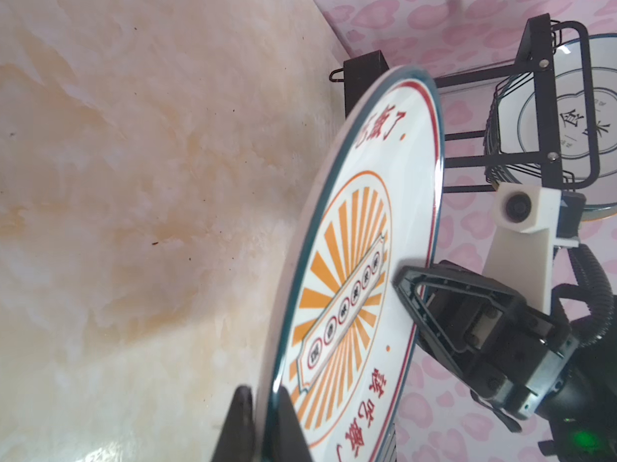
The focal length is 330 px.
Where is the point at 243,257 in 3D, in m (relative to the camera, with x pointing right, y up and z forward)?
(-0.057, -0.020, 0.279)

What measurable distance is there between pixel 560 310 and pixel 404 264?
0.108m

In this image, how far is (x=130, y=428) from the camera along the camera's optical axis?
0.575 ft

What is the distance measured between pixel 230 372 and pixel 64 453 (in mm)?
128

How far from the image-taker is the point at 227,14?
262 millimetres

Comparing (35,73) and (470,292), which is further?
(470,292)

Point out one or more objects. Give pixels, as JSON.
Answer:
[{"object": "white emblem plate", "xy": [604, 124]}]

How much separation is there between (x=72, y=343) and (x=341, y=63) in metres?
0.533

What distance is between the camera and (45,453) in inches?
5.31

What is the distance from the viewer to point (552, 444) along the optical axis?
302 millimetres

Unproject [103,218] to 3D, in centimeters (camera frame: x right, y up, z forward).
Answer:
(-10.8, 0.6, 16.1)

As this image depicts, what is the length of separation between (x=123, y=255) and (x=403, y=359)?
196 millimetres

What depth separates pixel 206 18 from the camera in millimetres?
239

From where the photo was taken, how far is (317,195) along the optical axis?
0.287 ft

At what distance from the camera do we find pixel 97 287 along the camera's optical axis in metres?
0.158

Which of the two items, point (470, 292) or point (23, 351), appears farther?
point (470, 292)

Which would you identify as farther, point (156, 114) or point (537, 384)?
point (537, 384)

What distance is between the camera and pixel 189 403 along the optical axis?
0.218 meters
